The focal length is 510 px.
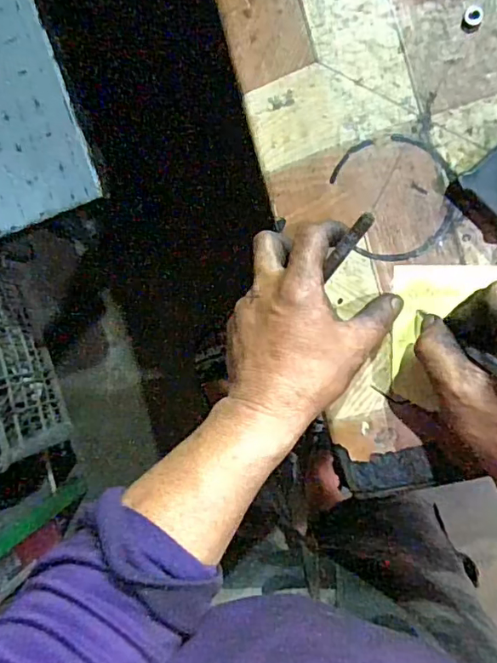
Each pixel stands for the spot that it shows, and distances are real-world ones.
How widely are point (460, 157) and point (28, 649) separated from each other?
0.404m

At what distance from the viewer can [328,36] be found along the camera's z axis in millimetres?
382

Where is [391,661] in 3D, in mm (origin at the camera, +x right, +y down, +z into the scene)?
(76, 177, 285)

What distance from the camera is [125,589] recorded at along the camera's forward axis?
27.2cm

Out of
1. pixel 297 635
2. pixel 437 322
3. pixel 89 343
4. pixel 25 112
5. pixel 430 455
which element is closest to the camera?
pixel 297 635

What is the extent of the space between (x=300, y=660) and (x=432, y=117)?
0.364 meters

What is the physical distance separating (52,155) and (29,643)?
0.730 m

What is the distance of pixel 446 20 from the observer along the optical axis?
37.3 centimetres

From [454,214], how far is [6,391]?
2.806ft

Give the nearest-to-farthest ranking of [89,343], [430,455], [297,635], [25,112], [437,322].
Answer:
[297,635] → [437,322] → [430,455] → [25,112] → [89,343]

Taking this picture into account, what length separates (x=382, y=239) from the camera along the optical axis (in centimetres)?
38.1

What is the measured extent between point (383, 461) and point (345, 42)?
317 millimetres

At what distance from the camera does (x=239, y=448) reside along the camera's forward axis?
0.311 metres

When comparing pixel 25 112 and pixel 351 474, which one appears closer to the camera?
pixel 351 474

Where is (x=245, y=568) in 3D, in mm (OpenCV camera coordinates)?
(-3, 223, 490)

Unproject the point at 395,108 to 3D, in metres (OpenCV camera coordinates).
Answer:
(0.108, -0.166, 0.378)

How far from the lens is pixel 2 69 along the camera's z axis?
0.800 m

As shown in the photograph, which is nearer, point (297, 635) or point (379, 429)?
point (297, 635)

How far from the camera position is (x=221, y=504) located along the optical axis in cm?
30.3

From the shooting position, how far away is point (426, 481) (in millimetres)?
391

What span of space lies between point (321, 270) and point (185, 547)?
18.9 cm

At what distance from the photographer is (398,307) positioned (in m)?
0.376
